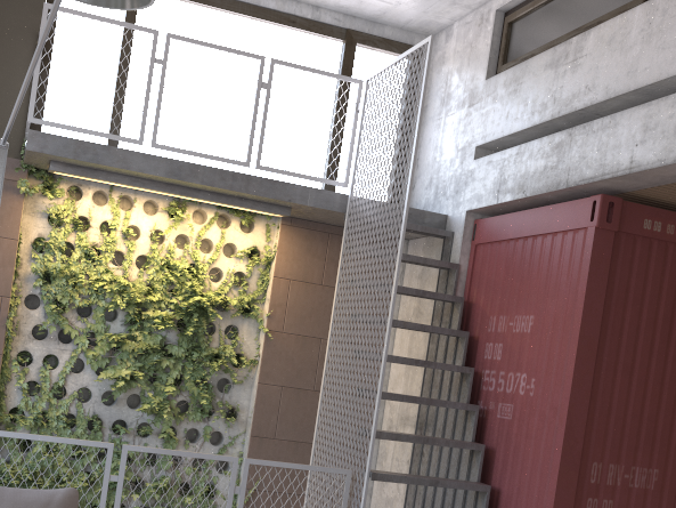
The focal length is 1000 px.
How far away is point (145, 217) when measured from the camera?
923 centimetres

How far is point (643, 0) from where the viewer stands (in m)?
6.96

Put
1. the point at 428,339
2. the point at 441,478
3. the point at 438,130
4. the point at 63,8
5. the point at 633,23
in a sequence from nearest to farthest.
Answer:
the point at 633,23 → the point at 441,478 → the point at 63,8 → the point at 428,339 → the point at 438,130

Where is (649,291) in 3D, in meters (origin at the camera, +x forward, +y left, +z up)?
(7.15, -2.20, -0.27)

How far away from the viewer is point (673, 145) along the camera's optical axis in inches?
244

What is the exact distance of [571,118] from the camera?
24.8 feet

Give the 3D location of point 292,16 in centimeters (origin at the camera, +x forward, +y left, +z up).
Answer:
(982, 44, 222)

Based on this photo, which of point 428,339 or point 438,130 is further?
point 438,130

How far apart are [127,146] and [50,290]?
4.86 ft

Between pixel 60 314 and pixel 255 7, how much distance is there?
3.39 metres

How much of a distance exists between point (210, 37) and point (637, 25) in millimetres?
4193

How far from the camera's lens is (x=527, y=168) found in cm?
788

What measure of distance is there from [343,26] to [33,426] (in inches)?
187

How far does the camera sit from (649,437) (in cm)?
709

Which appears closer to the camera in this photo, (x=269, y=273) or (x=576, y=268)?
(x=576, y=268)

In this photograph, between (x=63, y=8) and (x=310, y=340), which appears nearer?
(x=63, y=8)

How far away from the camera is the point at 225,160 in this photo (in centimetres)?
848

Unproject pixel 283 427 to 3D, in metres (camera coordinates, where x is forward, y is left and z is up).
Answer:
(9.34, 0.52, -1.64)

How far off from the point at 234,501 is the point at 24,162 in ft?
11.8

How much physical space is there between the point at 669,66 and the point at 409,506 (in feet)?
14.2

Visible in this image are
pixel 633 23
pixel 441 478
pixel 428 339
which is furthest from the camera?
pixel 428 339

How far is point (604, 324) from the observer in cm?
701

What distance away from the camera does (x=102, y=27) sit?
364 inches
